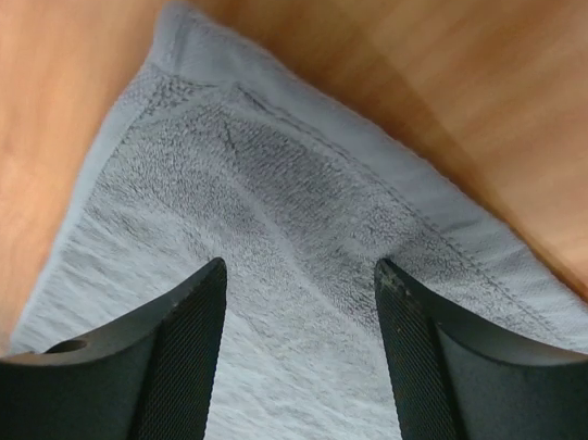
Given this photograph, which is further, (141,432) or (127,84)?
(127,84)

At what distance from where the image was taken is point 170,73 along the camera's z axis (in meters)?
0.11

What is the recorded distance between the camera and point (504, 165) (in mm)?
99

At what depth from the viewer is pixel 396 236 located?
0.422 ft

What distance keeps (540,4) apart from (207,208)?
11.5cm

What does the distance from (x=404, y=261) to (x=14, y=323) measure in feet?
1.44

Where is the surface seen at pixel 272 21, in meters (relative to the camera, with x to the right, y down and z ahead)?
(-0.005, -0.044, 0.092)

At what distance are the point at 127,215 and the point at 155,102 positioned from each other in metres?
0.07

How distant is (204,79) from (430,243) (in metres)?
0.08

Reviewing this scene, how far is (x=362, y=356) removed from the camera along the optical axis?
0.670 feet

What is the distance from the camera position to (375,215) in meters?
0.12

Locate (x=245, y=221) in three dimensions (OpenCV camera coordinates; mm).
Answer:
(-17, 0, 151)

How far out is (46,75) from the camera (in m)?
0.13

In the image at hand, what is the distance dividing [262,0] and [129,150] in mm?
76

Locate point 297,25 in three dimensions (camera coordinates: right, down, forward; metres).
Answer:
(0.001, -0.043, 0.091)

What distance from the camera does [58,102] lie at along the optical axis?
0.461 feet

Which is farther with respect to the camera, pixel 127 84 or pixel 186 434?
pixel 127 84

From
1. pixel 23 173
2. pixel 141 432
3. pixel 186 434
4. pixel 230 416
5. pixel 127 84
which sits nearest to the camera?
pixel 141 432

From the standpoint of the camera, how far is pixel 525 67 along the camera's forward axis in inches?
3.20

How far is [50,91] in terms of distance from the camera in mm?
137

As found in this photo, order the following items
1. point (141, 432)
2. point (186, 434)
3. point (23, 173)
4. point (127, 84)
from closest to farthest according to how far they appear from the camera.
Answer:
point (141, 432)
point (186, 434)
point (127, 84)
point (23, 173)

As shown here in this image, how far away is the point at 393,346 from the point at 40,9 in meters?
0.14

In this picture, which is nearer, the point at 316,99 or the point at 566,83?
the point at 566,83
